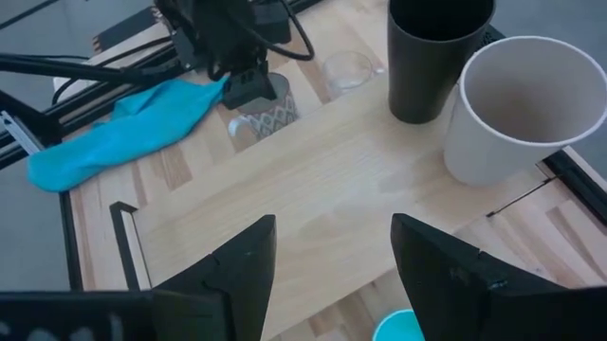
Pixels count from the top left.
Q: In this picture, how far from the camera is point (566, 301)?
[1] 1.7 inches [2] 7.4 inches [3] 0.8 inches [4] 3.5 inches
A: 1
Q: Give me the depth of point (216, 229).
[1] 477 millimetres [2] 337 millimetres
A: 2
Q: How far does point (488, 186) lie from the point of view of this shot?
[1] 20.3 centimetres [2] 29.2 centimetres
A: 2
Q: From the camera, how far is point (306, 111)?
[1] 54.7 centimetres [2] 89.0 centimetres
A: 1
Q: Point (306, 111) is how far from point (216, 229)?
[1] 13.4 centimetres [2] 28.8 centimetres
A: 2
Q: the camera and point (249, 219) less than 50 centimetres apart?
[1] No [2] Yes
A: 2
